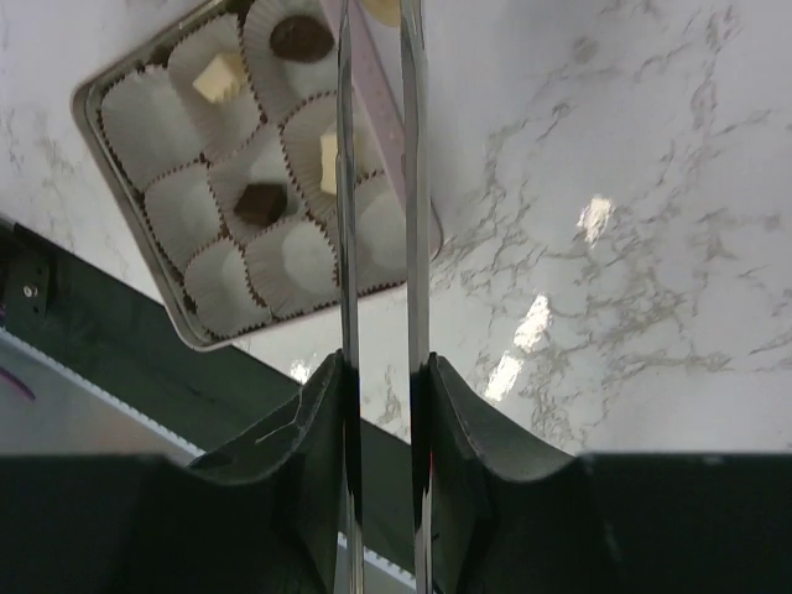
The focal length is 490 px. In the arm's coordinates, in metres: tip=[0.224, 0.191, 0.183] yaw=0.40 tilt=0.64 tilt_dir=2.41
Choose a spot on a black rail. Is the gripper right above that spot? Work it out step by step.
Black rail: pixel (74, 335)
Spot straight below the gripper: (471, 255)
Error right in the picture ≈ -0.354 m
Error up in the picture ≈ -0.093 m
Picture right, in the arm's axes = (cos(yaw), sin(yaw)) = (cos(0.40), sin(0.40)) = (0.921, 0.389)
Picture up, in the arm's axes = (-sin(yaw), cos(yaw)) = (-0.389, 0.921)
Move = error right × picture right + error up × picture up = -0.354 × (0.921, 0.389) + (-0.093) × (-0.389, 0.921) = (-0.290, -0.223) m
New position = tip + move = (0.224, 0.191) + (-0.290, -0.223) = (-0.066, -0.032) m
Length of the move = √((-0.290)² + (-0.223)²) = 0.366 m
Lined up (within 0.02 m)? 0.366 ≥ 0.02, so no
